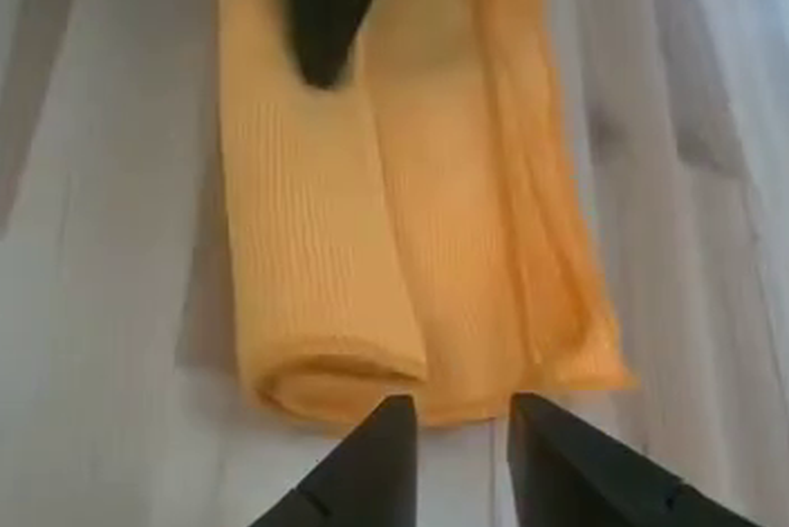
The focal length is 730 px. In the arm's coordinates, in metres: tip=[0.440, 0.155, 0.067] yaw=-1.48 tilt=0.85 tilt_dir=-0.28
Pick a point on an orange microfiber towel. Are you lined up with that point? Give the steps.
Orange microfiber towel: pixel (418, 272)
Going straight down, the gripper lands at: (301, 495)
Gap right in the picture ≈ 0.031 m
Gap up in the picture ≈ 0.065 m
Picture right, in the arm's axes = (cos(yaw), sin(yaw)) = (cos(-1.48), sin(-1.48)) = (0.091, -0.996)
Picture up, in the arm's axes = (-sin(yaw), cos(yaw)) = (0.996, 0.091)
Move = gap right × picture right + gap up × picture up = 0.031 × (0.091, -0.996) + 0.065 × (0.996, 0.091) = (0.068, -0.025) m
Goal = tip + move = (0.440, 0.155) + (0.068, -0.025) = (0.508, 0.130) m
Distance to move = √(0.068² + (-0.025)²) = 0.072 m
Lined up (within 0.02 m)? 0.072 ≥ 0.02, so no
